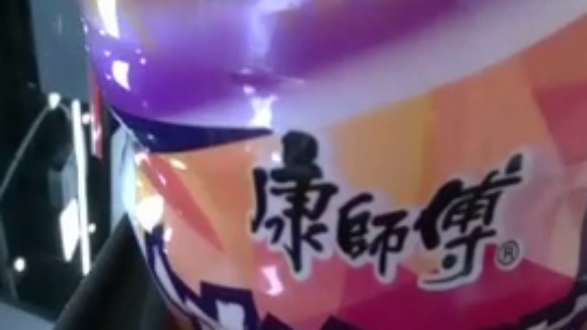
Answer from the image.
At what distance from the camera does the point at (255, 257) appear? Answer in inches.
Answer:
3 in.
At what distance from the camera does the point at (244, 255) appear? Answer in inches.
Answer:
3 in.
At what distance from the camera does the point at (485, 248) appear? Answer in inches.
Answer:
3 in.
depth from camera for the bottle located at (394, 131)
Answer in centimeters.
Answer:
6 cm.
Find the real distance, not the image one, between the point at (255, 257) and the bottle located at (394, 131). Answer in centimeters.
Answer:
2 cm.
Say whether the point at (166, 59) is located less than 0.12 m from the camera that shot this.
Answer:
Yes.
